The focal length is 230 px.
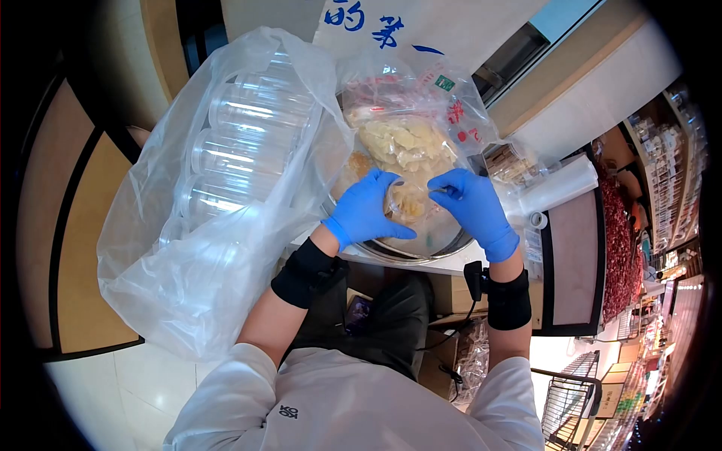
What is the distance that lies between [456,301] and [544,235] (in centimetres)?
43.2

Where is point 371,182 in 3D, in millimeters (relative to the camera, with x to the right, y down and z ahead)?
(10, -63, 349)

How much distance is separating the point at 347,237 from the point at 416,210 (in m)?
0.130

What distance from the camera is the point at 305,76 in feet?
0.813

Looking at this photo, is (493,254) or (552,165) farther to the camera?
(552,165)

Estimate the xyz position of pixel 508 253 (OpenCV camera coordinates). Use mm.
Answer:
(192, 40, 266)

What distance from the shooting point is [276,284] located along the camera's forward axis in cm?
31.6

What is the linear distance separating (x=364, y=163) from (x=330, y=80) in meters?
0.253

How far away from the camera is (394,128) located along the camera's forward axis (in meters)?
0.460

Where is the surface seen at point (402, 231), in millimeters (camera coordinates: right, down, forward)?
(58, 12, 358)

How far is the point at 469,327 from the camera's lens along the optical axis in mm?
610

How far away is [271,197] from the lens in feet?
0.913

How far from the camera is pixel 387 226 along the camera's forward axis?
0.348 meters

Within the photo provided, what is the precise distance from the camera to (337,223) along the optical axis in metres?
0.328

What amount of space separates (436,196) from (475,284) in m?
0.159

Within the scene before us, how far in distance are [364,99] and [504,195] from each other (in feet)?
1.760

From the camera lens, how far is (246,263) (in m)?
0.246

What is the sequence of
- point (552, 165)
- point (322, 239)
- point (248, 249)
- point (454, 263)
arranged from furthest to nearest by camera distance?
point (552, 165) → point (454, 263) → point (322, 239) → point (248, 249)

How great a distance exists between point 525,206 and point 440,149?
455 millimetres

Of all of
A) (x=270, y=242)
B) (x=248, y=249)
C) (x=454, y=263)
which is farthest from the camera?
(x=454, y=263)

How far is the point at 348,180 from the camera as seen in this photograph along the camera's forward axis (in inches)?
19.40
